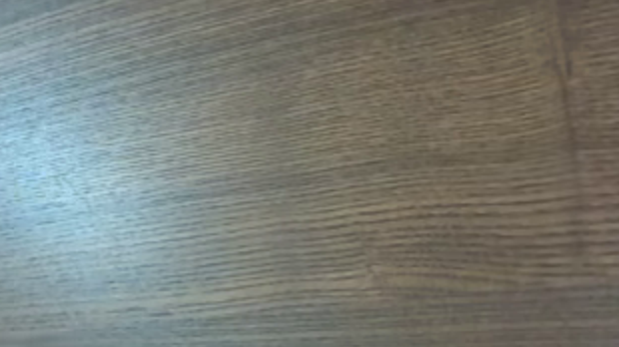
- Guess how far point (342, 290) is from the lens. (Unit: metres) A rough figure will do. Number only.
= 0.27
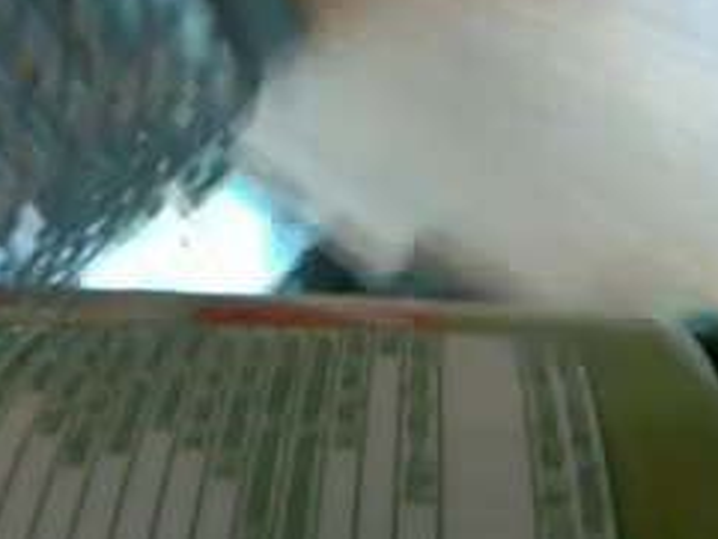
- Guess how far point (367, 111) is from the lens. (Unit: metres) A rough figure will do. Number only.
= 0.48
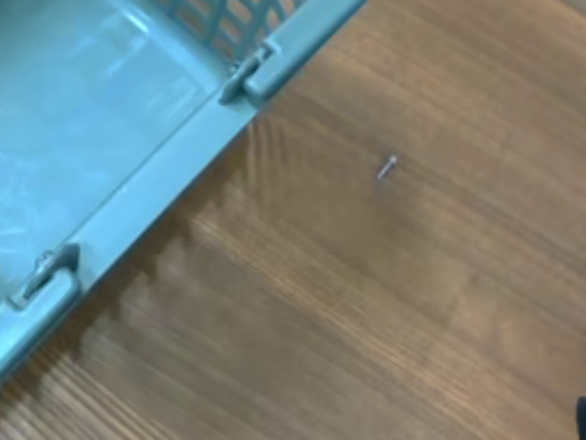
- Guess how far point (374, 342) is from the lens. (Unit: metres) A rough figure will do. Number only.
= 0.54
